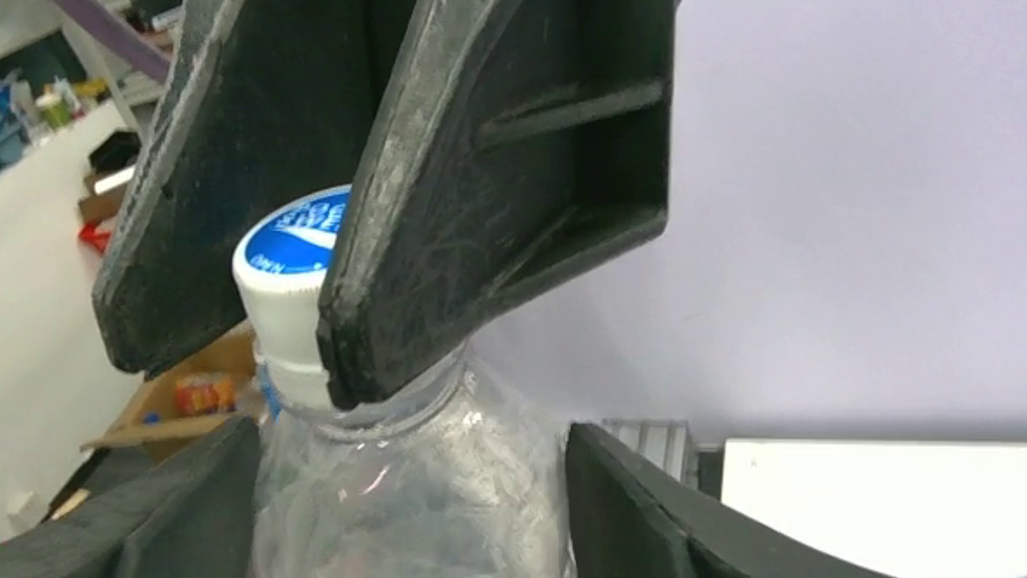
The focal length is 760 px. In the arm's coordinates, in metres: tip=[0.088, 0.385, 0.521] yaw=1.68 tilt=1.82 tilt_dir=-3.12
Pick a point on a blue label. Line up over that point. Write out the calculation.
Blue label: at (292, 245)
Going straight down, the gripper lands at: (411, 433)
Error right in the picture ~ 0.003 m
Error up in the picture ~ -0.021 m, after correcting for the viewing angle (in raw pixels, the point is above the landing spot)
Picture right, in the arm's axes = (cos(yaw), sin(yaw)) = (cos(1.68), sin(1.68)) = (-0.109, 0.994)
Picture up, in the arm's axes = (-sin(yaw), cos(yaw)) = (-0.994, -0.109)
Move = error right * picture right + error up * picture up = 0.003 * (-0.109, 0.994) + (-0.021) * (-0.994, -0.109) = (0.021, 0.005) m
Goal = tip + move = (0.088, 0.385) + (0.021, 0.005) = (0.109, 0.390) m
Length of the move = sqrt(0.021**2 + 0.005**2) = 0.022 m
Already lined up (within 0.02 m)? 0.022 >= 0.02, so no
